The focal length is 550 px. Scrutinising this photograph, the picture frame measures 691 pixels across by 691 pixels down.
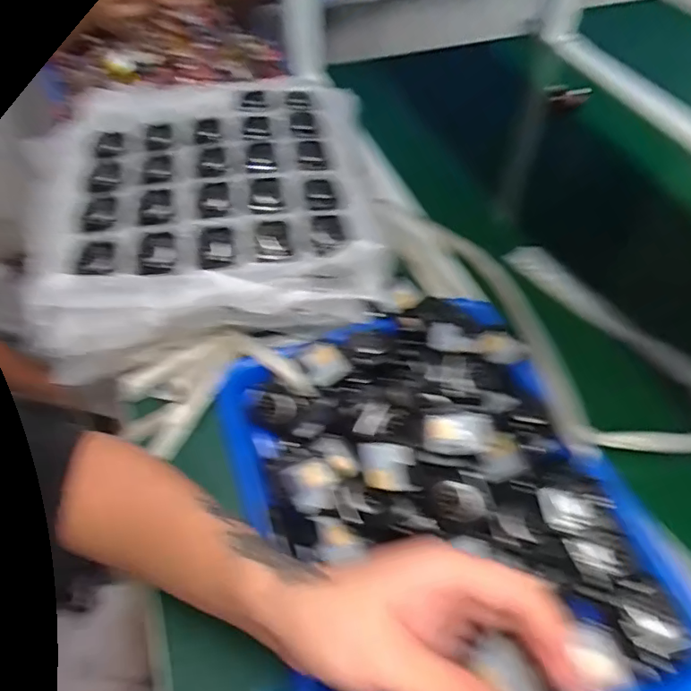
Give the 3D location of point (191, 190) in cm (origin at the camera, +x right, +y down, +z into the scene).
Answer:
(-14.1, -14.3, 50.5)

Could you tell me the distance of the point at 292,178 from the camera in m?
0.517

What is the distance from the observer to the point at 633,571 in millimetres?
346

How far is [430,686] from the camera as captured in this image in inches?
9.19

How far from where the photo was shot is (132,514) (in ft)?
1.083

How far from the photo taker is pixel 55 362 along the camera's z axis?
0.453 meters

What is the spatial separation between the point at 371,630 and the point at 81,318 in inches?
13.27

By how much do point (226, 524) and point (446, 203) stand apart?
0.933 m

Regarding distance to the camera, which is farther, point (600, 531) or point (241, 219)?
point (241, 219)

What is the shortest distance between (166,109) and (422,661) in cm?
60.5

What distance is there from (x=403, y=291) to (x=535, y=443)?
182mm

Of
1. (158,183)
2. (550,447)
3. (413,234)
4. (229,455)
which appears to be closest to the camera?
(550,447)

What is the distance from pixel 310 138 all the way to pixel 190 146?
0.400 feet

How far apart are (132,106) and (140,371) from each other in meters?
0.324

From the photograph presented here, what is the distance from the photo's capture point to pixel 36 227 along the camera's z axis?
48.2 centimetres

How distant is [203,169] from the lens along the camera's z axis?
51.8 cm

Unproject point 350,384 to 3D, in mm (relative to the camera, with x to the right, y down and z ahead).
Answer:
(4, 31, 440)

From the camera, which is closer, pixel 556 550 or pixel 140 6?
pixel 556 550

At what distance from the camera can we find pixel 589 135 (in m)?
1.042

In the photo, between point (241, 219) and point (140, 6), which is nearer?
point (241, 219)

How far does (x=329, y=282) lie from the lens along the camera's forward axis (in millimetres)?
466

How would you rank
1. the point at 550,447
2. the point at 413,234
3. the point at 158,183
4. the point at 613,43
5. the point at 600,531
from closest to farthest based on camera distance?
1. the point at 600,531
2. the point at 550,447
3. the point at 158,183
4. the point at 413,234
5. the point at 613,43

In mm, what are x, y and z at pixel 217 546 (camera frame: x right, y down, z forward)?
(-68, 107, 291)
